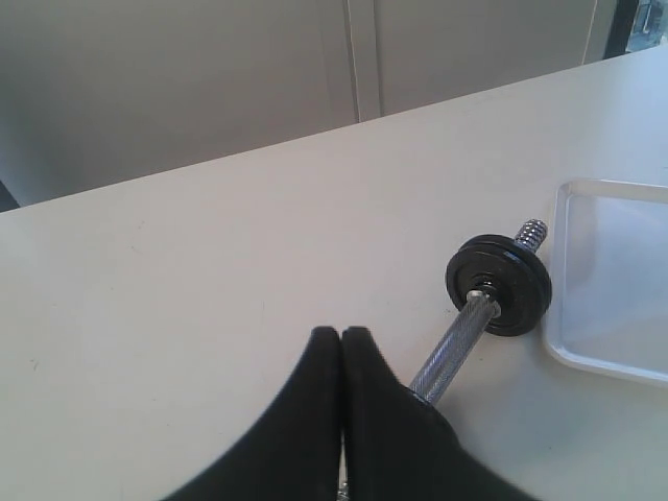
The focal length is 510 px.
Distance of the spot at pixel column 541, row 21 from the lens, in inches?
About 46.8 in.
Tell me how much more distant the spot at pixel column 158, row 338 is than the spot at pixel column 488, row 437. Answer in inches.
My estimate is 4.6 in.
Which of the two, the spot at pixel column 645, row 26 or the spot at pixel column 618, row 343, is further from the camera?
The spot at pixel column 645, row 26, I'd say.
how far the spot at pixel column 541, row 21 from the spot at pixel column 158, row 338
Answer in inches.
Approximately 43.3 in.
